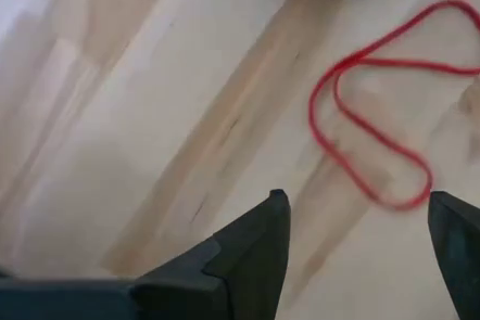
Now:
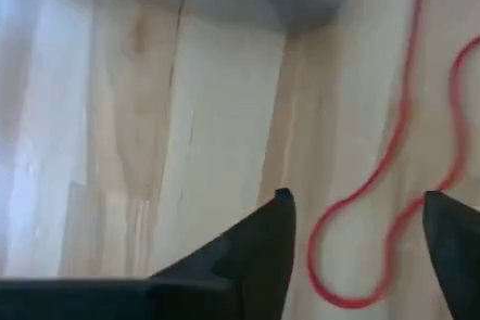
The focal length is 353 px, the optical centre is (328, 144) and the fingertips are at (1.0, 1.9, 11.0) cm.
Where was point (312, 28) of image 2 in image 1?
out of view
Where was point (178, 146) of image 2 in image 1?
[149, 35]
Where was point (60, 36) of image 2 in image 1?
out of view
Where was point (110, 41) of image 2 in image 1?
out of view
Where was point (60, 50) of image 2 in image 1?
out of view
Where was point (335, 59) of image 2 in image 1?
[325, 28]
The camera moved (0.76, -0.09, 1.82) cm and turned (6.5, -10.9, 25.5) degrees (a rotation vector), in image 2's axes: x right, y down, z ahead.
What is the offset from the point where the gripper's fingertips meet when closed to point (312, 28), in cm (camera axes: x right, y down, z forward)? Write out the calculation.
Same point in image 1: out of view, so can't triangulate
Depth ~ 14.5 cm
Right of the camera = (x - centre x) * depth / focal length = (312 - 328) * 14.5 / 353 = -0.7 cm
Down from the camera = (y - centre y) * depth / focal length = (28 - 144) * 14.5 / 353 = -4.8 cm
From the fingertips = (right, down, depth) - fingertips = (-0.7, -4.8, 14.5) - (1.0, 1.9, 11.0) = (-1.7, -6.7, 3.5) cm
Would the fingertips close on that exact spot? no
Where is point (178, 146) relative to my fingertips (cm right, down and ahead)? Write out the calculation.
Same point in image 1: (149, 35)
Lens distortion: small
Corrected for the turn = (149, 35) rotated by (-6.5, 10.9, -25.5) degrees = (209, 148)
Shift in x = 209 - 178 = 31 px
Pixels from centre = 209 - 328 = -119 px
Depth = (focal length * move right - pixels from centre * move ahead) / shift = (353 * 0.76 - (-119) * 1.82) / 31 = (268.28 - (-216.58)) / 31 = 484.86 / 31 = 15.6 cm
Right of the camera = (x - centre x) * depth / focal length = (178 - 328) * 15.6 / 353 = -6.6 cm
Down from the camera = (y - centre y) * depth / focal length = (146 - 144) * 15.6 / 353 = 0.1 cm
From the fingertips = (right, down, depth) - fingertips = (-6.6, 0.1, 15.6) - (1.0, 1.9, 11.0) = (-7.6, -1.8, 4.6) cm
Would the fingertips close on that exact spot? no
